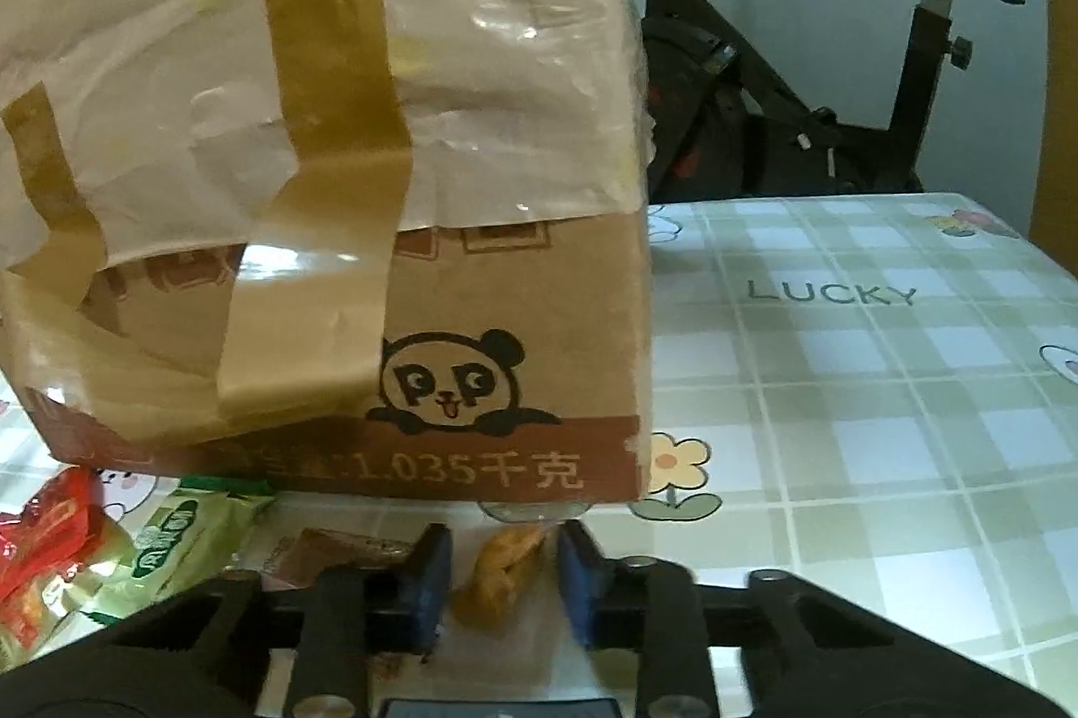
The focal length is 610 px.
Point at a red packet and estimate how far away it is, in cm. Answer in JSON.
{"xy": [40, 554], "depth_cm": 18.3}
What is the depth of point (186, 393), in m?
0.108
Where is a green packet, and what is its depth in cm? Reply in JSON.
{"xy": [181, 542], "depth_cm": 17.3}
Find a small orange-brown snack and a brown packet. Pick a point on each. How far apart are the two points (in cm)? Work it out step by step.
Small orange-brown snack: pixel (500, 569), depth ≈ 15.1 cm
Brown packet: pixel (336, 549), depth ≈ 18.1 cm
Gap across the image ≈ 5.2 cm
Depth gap = 18.1 − 15.1 = 3.0 cm
Total distance = √(gap across the image² + depth gap²) = √(5.2² + 3.0²) = 6.0 cm
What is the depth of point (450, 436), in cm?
17.1
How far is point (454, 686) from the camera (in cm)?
13.8
